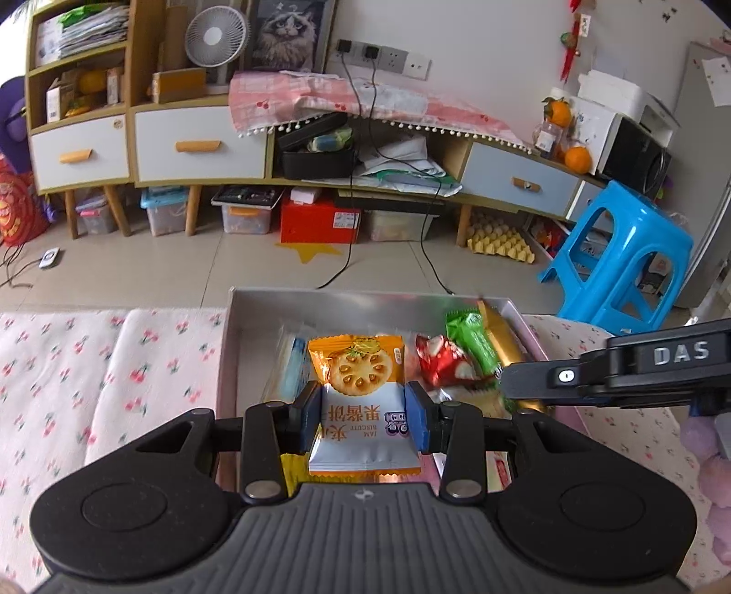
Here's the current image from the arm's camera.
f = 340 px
Ranking the spot at (x=290, y=284) and the spot at (x=603, y=243) by distance from the camera, which comes out farther? The spot at (x=603, y=243).
Depth to the spot at (x=429, y=350), please. (in metres) 0.254 metres.
Is the separation between the spot at (x=422, y=193) and the camera under 0.6 metres? Answer yes or no. No.
Is the spot at (x=526, y=331) further away from the camera than the spot at (x=458, y=191)? Answer yes or no. No.
Say the depth of the spot at (x=597, y=303). (in metres) 0.773 metres.
what is distance between the spot at (x=429, y=350) and the spot at (x=290, y=284)
(in metres) 0.628 metres.
